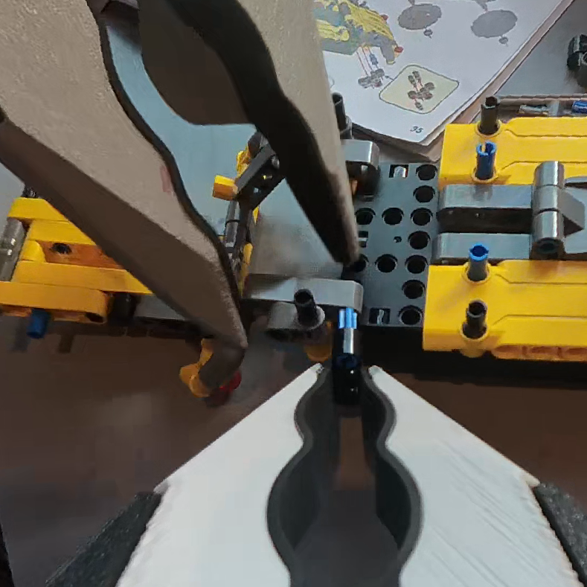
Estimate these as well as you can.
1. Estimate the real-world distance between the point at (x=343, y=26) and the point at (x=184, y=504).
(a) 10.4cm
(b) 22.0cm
b
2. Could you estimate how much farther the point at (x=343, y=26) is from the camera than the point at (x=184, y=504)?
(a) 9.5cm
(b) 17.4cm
b
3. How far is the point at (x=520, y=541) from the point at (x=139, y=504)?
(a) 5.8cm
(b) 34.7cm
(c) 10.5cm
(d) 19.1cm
a
